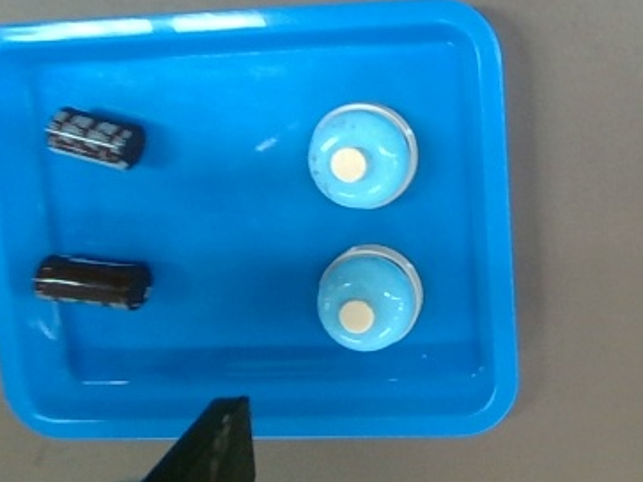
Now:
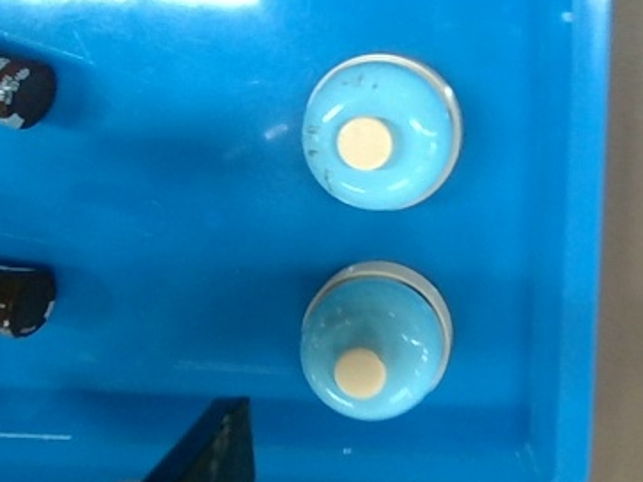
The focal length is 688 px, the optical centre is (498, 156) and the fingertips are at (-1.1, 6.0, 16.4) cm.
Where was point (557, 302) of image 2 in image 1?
[486, 262]
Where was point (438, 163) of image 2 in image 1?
[400, 174]
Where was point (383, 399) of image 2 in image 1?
[373, 335]
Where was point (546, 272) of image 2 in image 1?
[479, 245]
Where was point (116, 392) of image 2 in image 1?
[196, 348]
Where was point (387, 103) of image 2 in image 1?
[361, 137]
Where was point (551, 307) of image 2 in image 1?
[484, 269]
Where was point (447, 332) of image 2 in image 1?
[417, 290]
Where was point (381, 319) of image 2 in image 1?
[369, 281]
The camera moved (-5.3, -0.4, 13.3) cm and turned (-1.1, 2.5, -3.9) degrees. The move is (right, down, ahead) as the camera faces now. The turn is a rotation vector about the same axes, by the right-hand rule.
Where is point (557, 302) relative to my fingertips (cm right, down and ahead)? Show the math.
In image 1: (486, 262)
Lens distortion: small
With the camera's turn undone = (486, 262) rotated by (1.1, -2.5, 3.9) degrees = (449, 247)
Shift in x = 449 - 557 = -108 px
Pixels from centre = 449 - 498 = -49 px
Depth = (focal length * move right - pixels from centre * move ahead) / shift = (688 * (-5.3) - (-49) * 13.3) / (-108) = (-3646.4 - (-651.7)) / (-108) = -2994.7 / (-108) = 27.7 cm
Right of the camera = (x - centre x) * depth / focal length = (557 - 498) * 27.7 / 688 = 2.4 cm
Down from the camera = (y - centre y) * depth / focal length = (302 - 156) * 27.7 / 688 = 5.9 cm
Offset = (right, down, depth) - fingertips = (2.4, 5.9, 27.7) - (-1.1, 6.0, 16.4) = (3.5, -0.1, 11.3) cm
Between the fingers? no
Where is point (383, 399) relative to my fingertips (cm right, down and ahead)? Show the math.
In image 1: (373, 335)
Lens distortion: small
With the camera's turn undone = (373, 335) rotated by (1.1, -2.5, 3.9) degrees = (331, 313)
Shift in y = 313 - 399 = -86 px
Pixels from centre = 313 - 156 = 157 px
Depth = (focal length * move down - pixels from centre * move ahead) / shift = (688 * (-0.4) - 157 * 13.3) / (-86) = (-275.2 - 2088.1) / (-86) = -2363.3 / (-86) = 27.5 cm
Right of the camera = (x - centre x) * depth / focal length = (383 - 498) * 27.5 / 688 = -4.6 cm
Down from the camera = (y - centre y) * depth / focal length = (399 - 156) * 27.5 / 688 = 9.7 cm
Offset = (right, down, depth) - fingertips = (-4.6, 9.7, 27.5) - (-1.1, 6.0, 16.4) = (-3.5, 3.7, 11.1) cm
Between the fingers? no
